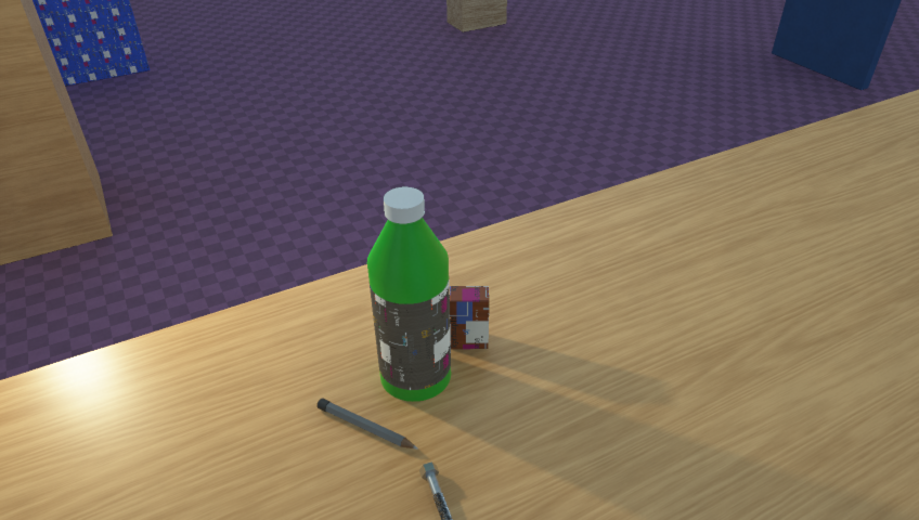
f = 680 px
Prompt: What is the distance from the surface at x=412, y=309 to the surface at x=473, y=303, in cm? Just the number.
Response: 9.4

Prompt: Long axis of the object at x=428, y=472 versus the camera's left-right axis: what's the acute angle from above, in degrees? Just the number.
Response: 71

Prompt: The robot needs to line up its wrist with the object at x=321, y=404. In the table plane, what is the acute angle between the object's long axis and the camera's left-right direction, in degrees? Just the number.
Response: 29

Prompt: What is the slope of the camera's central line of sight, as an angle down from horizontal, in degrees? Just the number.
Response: 38

